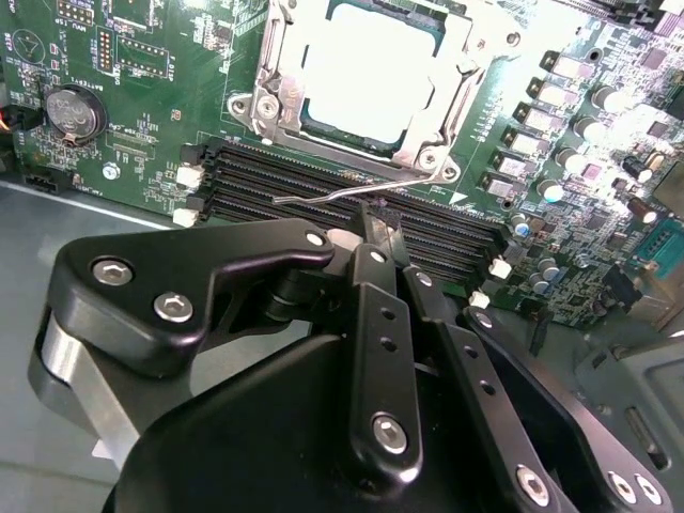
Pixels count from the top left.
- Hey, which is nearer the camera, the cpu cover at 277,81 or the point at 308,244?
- The point at 308,244
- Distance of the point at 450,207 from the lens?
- Approximately 19.5 cm
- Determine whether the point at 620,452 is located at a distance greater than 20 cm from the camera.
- No
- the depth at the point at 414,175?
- Approximately 18.6 cm
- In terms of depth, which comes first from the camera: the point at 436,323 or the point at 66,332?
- The point at 66,332
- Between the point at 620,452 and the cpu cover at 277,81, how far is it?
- Approximately 15.5 cm
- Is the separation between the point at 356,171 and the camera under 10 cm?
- No
